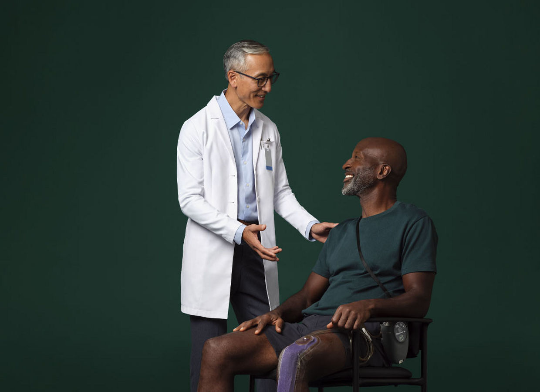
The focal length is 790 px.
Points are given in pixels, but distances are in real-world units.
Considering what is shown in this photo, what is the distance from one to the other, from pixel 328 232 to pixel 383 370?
33.2 inches

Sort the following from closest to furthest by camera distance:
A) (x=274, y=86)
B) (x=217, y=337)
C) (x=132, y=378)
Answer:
(x=217, y=337) < (x=132, y=378) < (x=274, y=86)

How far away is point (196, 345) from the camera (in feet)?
11.9

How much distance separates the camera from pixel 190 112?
672 cm

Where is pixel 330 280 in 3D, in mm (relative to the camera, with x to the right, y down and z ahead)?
(249, 350, 3256)

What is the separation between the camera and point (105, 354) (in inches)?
212

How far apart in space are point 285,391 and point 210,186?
3.88 feet

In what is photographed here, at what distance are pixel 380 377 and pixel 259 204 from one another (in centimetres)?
108

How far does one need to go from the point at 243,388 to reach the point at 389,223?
6.89 ft

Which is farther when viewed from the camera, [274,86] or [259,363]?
[274,86]

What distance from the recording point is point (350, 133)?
255 inches

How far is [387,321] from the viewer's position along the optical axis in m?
2.96

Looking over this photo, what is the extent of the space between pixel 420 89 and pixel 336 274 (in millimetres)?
3611

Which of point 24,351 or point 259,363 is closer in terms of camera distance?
point 259,363

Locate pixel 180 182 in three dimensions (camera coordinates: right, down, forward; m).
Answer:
(-0.40, -0.06, 3.58)

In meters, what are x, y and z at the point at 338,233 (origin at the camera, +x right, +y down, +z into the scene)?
(0.29, 0.16, 3.34)

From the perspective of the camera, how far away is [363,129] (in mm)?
6465

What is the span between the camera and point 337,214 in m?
6.30

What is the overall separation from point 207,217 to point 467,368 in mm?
2416

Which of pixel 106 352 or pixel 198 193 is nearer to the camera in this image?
pixel 198 193

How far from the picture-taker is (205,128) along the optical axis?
3602 mm

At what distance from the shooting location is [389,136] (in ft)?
21.1

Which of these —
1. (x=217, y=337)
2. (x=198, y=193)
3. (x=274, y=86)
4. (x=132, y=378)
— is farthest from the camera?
(x=274, y=86)
